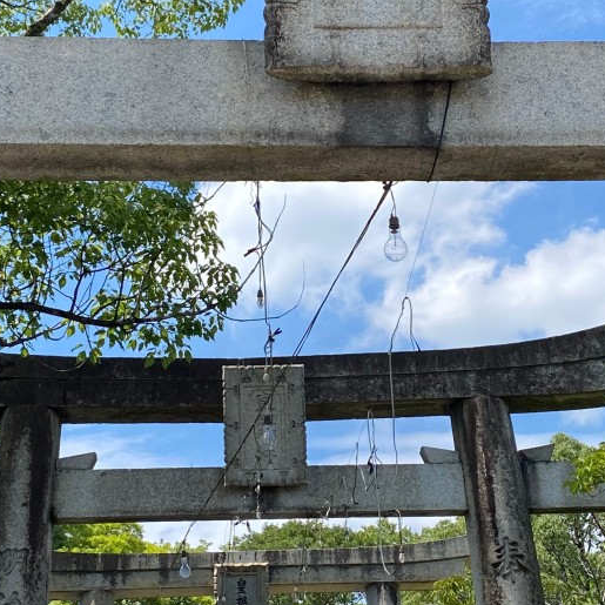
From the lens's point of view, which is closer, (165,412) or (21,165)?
(21,165)

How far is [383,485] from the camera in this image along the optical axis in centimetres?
1102

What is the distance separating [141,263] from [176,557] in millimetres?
6137

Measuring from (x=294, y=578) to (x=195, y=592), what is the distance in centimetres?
124

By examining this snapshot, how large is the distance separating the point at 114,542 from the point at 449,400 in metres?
17.2

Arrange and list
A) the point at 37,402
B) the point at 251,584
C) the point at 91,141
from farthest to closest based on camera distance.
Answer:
the point at 251,584 → the point at 37,402 → the point at 91,141

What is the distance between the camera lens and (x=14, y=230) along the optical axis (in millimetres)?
8162

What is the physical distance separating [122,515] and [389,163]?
7.11m

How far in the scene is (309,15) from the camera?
434cm

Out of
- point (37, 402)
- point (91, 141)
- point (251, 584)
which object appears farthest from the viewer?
point (251, 584)

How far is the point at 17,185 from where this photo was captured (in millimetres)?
8020

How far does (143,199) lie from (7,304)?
1243mm

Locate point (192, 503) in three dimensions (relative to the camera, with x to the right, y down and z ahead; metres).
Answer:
(-1.03, 1.87, 10.79)

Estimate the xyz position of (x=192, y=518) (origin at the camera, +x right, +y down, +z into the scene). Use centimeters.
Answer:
(-104, 203, 1087)

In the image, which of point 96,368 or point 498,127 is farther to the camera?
point 96,368

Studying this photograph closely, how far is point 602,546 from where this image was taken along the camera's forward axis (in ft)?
67.8

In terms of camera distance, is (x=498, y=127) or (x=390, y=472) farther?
(x=390, y=472)

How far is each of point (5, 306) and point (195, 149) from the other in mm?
4398

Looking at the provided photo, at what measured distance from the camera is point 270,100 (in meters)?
4.36

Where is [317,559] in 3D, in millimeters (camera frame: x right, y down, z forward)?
(192, 3241, 14602)

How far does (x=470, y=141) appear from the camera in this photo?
4.35 meters

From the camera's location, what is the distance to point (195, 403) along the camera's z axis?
10924 millimetres

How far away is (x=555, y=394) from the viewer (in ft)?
36.2
